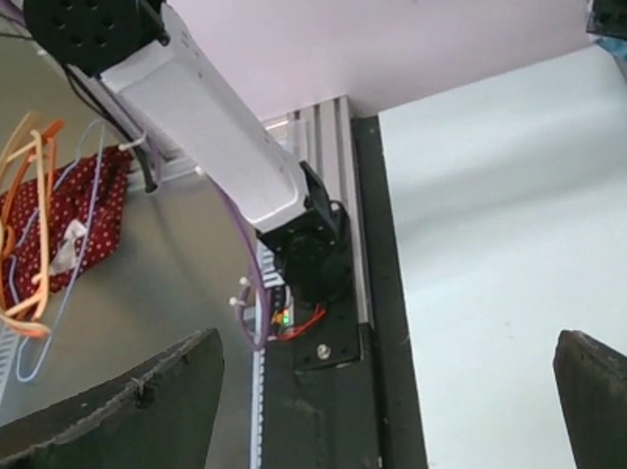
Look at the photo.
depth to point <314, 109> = 0.872 m
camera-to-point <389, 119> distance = 0.811 m
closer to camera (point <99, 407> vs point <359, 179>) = Point <99, 407>
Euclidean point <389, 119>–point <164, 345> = 0.400 m
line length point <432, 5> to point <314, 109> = 0.215 m
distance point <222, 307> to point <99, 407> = 0.631 m
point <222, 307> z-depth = 0.722 m
